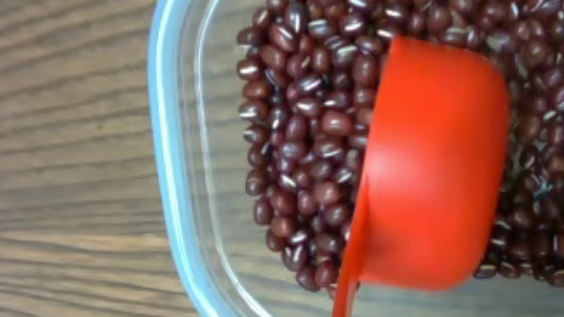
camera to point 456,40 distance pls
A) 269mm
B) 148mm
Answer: B
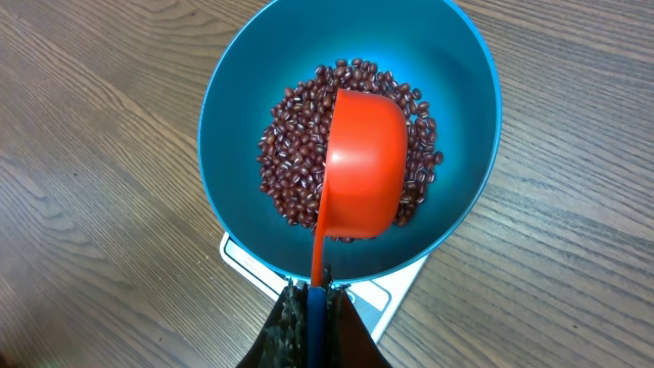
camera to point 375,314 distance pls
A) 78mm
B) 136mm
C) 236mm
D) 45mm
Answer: C
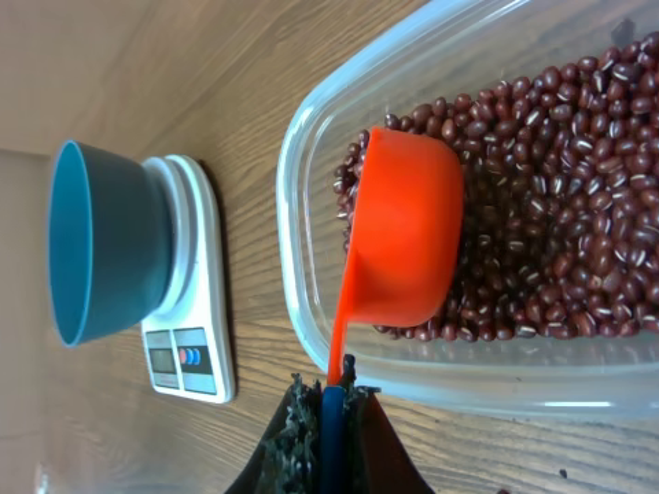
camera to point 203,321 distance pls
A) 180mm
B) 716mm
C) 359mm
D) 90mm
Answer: C
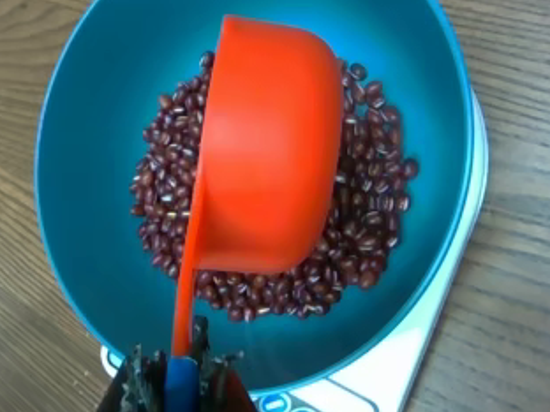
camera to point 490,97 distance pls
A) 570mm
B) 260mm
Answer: B
